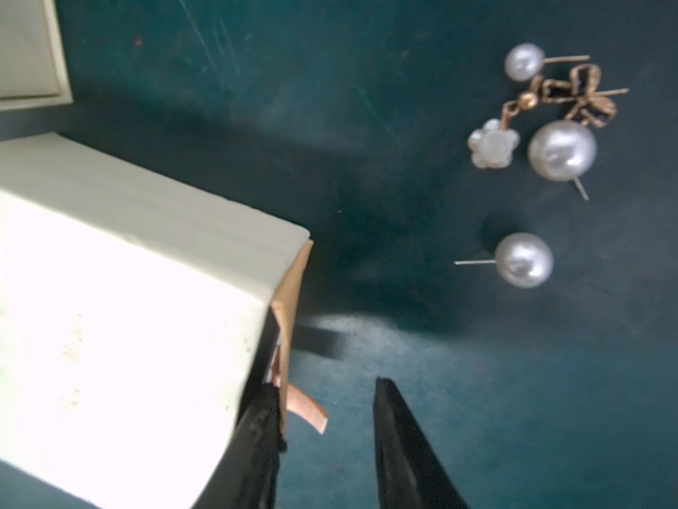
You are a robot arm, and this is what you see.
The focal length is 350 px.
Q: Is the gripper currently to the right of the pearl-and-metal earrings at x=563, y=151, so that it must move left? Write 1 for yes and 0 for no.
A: 0
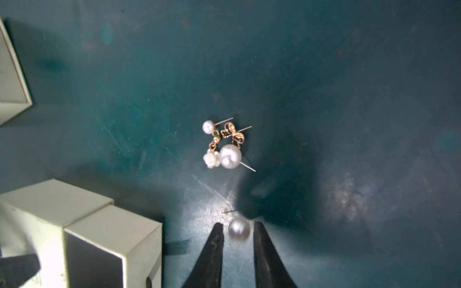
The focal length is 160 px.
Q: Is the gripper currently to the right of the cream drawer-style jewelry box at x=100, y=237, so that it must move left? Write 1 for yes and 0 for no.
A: 1
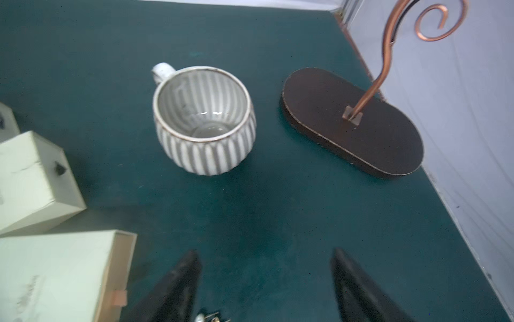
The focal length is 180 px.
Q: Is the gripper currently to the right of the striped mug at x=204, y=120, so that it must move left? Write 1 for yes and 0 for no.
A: 1
